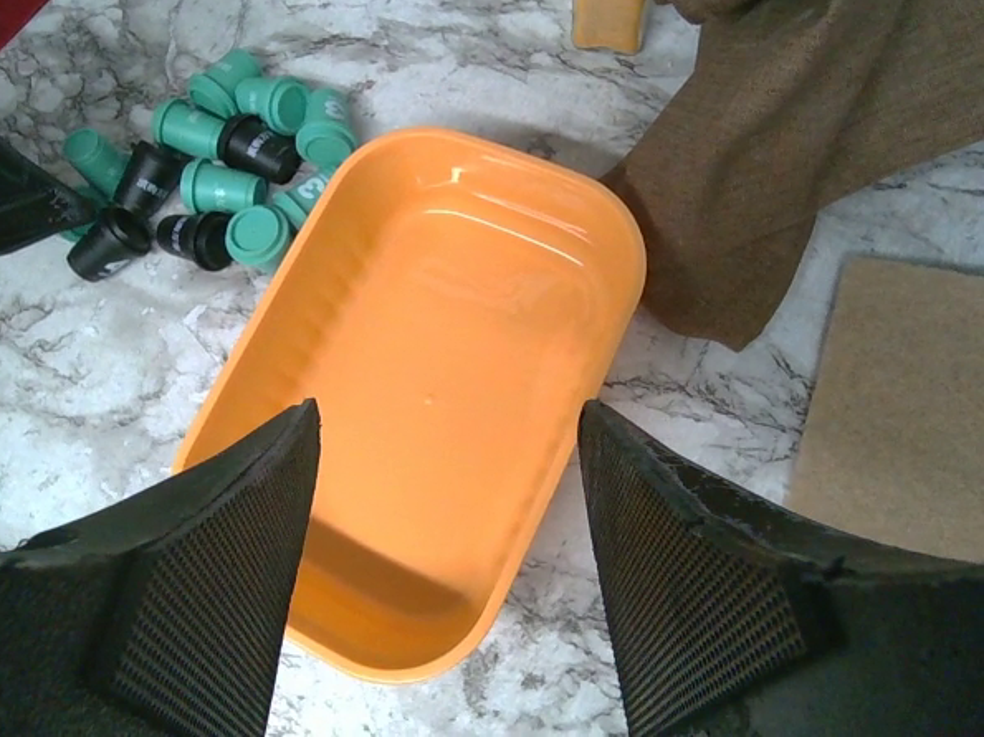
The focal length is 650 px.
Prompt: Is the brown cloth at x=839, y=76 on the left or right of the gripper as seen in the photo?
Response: Right

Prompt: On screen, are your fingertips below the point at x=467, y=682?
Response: No

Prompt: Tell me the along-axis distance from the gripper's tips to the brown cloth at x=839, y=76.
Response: 6.8 inches

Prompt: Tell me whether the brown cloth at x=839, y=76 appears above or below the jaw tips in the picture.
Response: Above

